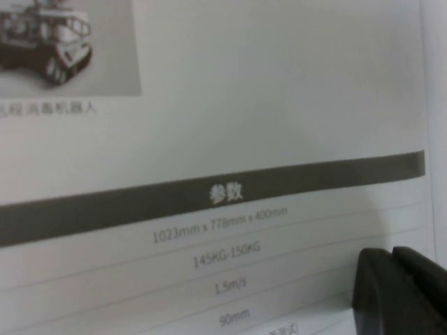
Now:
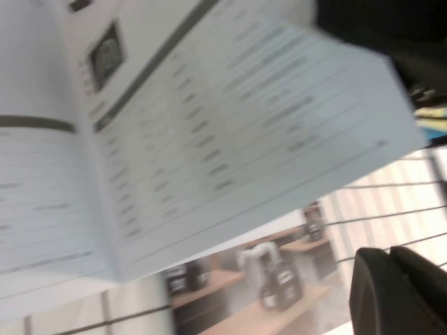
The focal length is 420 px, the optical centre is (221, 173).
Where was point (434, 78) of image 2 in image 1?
moved
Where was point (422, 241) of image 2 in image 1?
out of view
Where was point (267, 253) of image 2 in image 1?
out of view
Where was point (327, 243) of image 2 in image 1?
out of view
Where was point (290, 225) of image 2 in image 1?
out of view
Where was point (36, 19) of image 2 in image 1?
out of view
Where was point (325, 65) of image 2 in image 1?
out of view
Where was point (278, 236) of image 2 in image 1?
out of view
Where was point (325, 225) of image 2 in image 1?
out of view
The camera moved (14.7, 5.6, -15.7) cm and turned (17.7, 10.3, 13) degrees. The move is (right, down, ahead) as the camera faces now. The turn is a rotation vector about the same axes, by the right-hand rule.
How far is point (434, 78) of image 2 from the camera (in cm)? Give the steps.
Match in image 1: it moved, so can't triangulate
Estimated depth ≈ 18.7 cm
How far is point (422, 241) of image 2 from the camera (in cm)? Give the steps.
Match in image 1: out of view, so can't triangulate
Estimated depth ≈ 59.5 cm
